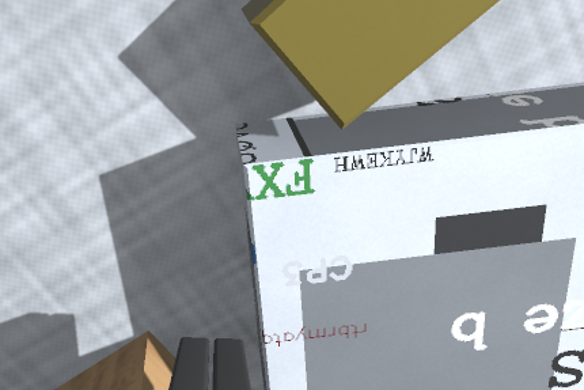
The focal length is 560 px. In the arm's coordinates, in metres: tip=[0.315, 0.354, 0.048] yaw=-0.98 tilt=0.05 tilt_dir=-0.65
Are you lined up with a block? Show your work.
Block: at (374, 10)
Going straight down, the gripper lands at: (207, 284)
Offset right in the image: about 0.030 m
Offset up in the image: about 0.081 m
Image right, in the arm's axes = (cos(yaw), sin(yaw)) = (cos(-0.98), sin(-0.98)) = (0.557, -0.830)
Image up, in the arm's axes = (-sin(yaw), cos(yaw)) = (0.830, 0.557)
Move = offset right * image right + offset up * image up = 0.030 * (0.557, -0.830) + 0.081 * (0.830, 0.557) = (0.084, 0.020) m
New position = tip + move = (0.315, 0.354) + (0.084, 0.020) = (0.399, 0.374) m
Length of the move = sqrt(0.084^2 + 0.020^2) = 0.086 m
Lined up (within 0.02 m)? 0.086 >= 0.02, so no
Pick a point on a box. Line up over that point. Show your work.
Box: at (457, 256)
Going straight down, the gripper lands at: (207, 284)
Offset right in the image: about 0.056 m
Offset up in the image: about 0.028 m
Image right, in the arm's axes = (cos(yaw), sin(yaw)) = (cos(-0.98), sin(-0.98)) = (0.557, -0.830)
Image up, in the arm's axes = (-sin(yaw), cos(yaw)) = (0.830, 0.557)
Move = offset right * image right + offset up * image up = 0.056 * (0.557, -0.830) + 0.028 * (0.830, 0.557) = (0.054, -0.031) m
New position = tip + move = (0.315, 0.354) + (0.054, -0.031) = (0.369, 0.323) m
Length of the move = sqrt(0.054^2 + (-0.031)^2) = 0.062 m
Lined up to begin with (within 0.02 m)? 0.062 >= 0.02, so no
